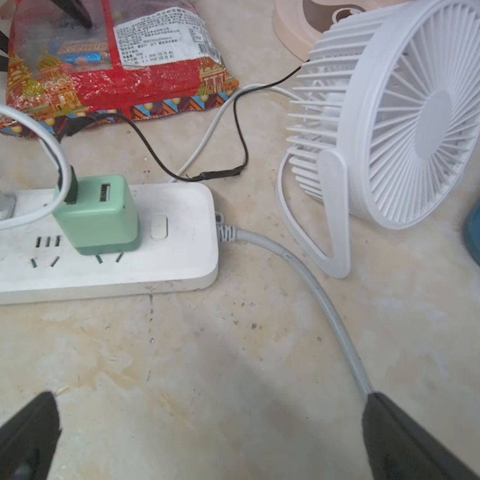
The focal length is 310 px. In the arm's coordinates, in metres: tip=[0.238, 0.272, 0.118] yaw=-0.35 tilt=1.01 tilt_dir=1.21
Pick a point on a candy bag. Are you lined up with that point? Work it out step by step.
Candy bag: pixel (149, 70)
Going straight down, the gripper lands at: (209, 406)
Offset right in the picture ≈ -0.057 m
Offset up in the picture ≈ 0.231 m
Picture right, in the arm's axes = (cos(yaw), sin(yaw)) = (cos(-0.35), sin(-0.35)) = (0.939, -0.343)
Picture up, in the arm's axes = (-sin(yaw), cos(yaw)) = (0.343, 0.939)
Move = offset right × picture right + offset up × picture up = -0.057 × (0.939, -0.343) + 0.231 × (0.343, 0.939) = (0.026, 0.236) m
Target = tip + move = (0.238, 0.272) + (0.026, 0.236) = (0.264, 0.508) m
Length of the move = √(0.026² + 0.236²) = 0.237 m
Lined up (within 0.02 m)? 0.237 ≥ 0.02, so no
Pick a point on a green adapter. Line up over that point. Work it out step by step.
Green adapter: pixel (96, 219)
Going straight down, the gripper lands at: (209, 406)
Offset right in the picture ≈ -0.063 m
Offset up in the picture ≈ 0.079 m
Picture right, in the arm's axes = (cos(yaw), sin(yaw)) = (cos(-0.35), sin(-0.35)) = (0.939, -0.343)
Picture up, in the arm's axes = (-sin(yaw), cos(yaw)) = (0.343, 0.939)
Move = offset right × picture right + offset up × picture up = -0.063 × (0.939, -0.343) + 0.079 × (0.343, 0.939) = (-0.032, 0.096) m
Target = tip + move = (0.238, 0.272) + (-0.032, 0.096) = (0.206, 0.368) m
Length of the move = √((-0.032)² + 0.096²) = 0.101 m
Already lined up (within 0.02 m)? 0.101 ≥ 0.02, so no
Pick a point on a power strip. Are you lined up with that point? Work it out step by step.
Power strip: pixel (63, 273)
Going straight down, the gripper lands at: (209, 406)
Offset right in the picture ≈ -0.091 m
Offset up in the picture ≈ 0.064 m
Picture right, in the arm's axes = (cos(yaw), sin(yaw)) = (cos(-0.35), sin(-0.35)) = (0.939, -0.343)
Picture up, in the arm's axes = (-sin(yaw), cos(yaw)) = (0.343, 0.939)
Move = offset right × picture right + offset up × picture up = -0.091 × (0.939, -0.343) + 0.064 × (0.343, 0.939) = (-0.063, 0.091) m
Target = tip + move = (0.238, 0.272) + (-0.063, 0.091) = (0.175, 0.363) m
Length of the move = √((-0.063)² + 0.091²) = 0.111 m
Lined up (within 0.02 m)? 0.111 ≥ 0.02, so no
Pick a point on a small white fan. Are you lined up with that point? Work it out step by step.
Small white fan: pixel (412, 119)
Going straight down, the gripper lands at: (209, 406)
Offset right in the picture ≈ 0.115 m
Offset up in the picture ≈ 0.132 m
Picture right, in the arm's axes = (cos(yaw), sin(yaw)) = (cos(-0.35), sin(-0.35)) = (0.939, -0.343)
Picture up, in the arm's axes = (-sin(yaw), cos(yaw)) = (0.343, 0.939)
Move = offset right × picture right + offset up × picture up = 0.115 × (0.939, -0.343) + 0.132 × (0.343, 0.939) = (0.153, 0.085) m
Target = tip + move = (0.238, 0.272) + (0.153, 0.085) = (0.391, 0.357) m
Length of the move = √(0.153² + 0.085²) = 0.175 m
Lined up (within 0.02 m)? 0.175 ≥ 0.02, so no
